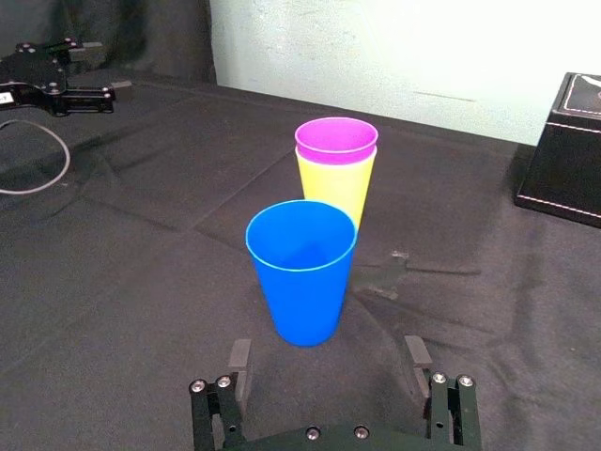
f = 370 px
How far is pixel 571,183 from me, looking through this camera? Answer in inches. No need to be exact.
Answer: Around 13 inches.
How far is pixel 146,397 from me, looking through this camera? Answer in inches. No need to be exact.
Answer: Around 9 inches.
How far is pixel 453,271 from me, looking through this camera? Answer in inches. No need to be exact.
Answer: Around 12 inches.
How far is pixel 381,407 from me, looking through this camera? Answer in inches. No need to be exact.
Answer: Around 8 inches.
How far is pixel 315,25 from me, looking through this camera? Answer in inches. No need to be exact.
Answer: Around 32 inches.
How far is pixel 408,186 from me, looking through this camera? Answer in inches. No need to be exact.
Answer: Around 16 inches.
